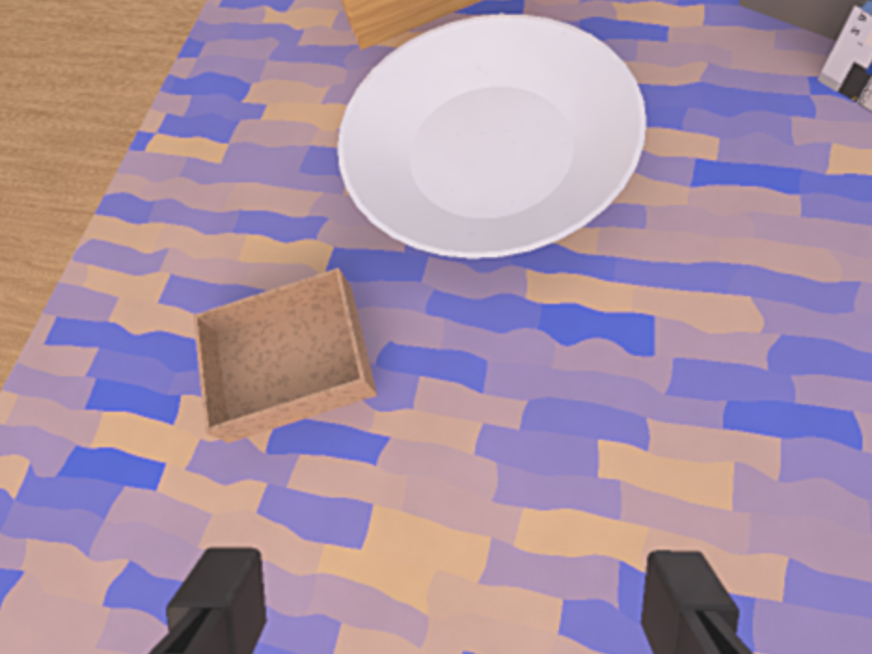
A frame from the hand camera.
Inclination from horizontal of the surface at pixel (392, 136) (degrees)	28 deg
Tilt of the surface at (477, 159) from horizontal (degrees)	0 deg
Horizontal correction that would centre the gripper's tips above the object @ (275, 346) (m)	0.16m
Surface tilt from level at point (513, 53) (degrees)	33 deg
